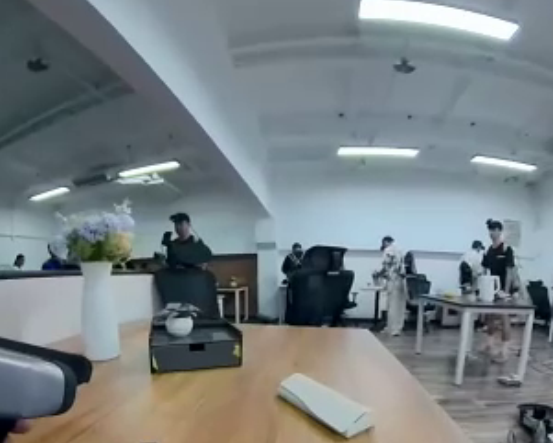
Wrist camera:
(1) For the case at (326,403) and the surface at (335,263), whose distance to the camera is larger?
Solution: surface at (335,263)
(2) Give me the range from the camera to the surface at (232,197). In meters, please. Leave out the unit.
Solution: 5.83
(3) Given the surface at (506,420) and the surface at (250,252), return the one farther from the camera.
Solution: surface at (250,252)
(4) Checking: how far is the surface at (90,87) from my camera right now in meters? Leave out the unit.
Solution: 3.19
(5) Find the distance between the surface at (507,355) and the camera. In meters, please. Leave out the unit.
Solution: 2.67
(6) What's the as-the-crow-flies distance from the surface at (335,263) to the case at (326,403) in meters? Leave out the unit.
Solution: 1.45
